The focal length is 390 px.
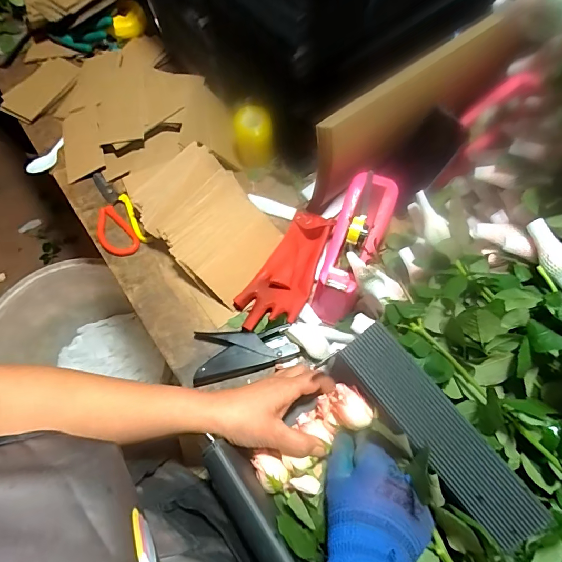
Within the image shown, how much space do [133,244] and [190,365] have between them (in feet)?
0.743

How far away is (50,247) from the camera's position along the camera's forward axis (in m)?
1.557

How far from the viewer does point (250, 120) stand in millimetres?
627

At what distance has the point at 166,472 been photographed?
41.9cm

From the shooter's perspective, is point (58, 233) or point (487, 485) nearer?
point (487, 485)

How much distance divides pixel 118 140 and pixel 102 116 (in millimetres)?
81

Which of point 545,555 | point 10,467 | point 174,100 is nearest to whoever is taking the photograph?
point 10,467

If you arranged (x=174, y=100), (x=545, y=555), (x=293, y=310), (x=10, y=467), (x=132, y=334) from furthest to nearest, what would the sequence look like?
(x=132, y=334) > (x=174, y=100) > (x=293, y=310) > (x=545, y=555) > (x=10, y=467)

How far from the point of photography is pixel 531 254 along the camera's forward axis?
1.529ft

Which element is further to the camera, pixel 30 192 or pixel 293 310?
pixel 30 192

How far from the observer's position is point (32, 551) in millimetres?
184

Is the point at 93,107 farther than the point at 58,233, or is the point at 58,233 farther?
the point at 58,233

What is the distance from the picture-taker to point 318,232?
2.012 ft

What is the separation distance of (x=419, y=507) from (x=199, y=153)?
21.94 inches

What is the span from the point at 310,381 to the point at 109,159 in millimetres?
539

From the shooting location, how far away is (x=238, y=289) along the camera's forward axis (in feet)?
1.937

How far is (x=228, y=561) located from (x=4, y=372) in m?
0.262

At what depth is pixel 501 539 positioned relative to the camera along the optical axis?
0.328m

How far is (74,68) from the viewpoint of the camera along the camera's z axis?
0.793m

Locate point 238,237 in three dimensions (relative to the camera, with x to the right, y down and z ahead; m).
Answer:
(-0.064, -0.065, 0.591)

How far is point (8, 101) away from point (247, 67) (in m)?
0.506

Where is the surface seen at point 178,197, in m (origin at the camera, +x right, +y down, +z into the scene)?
(-0.159, -0.131, 0.615)

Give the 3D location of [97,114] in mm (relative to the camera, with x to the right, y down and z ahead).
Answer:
(-342, -309, 733)
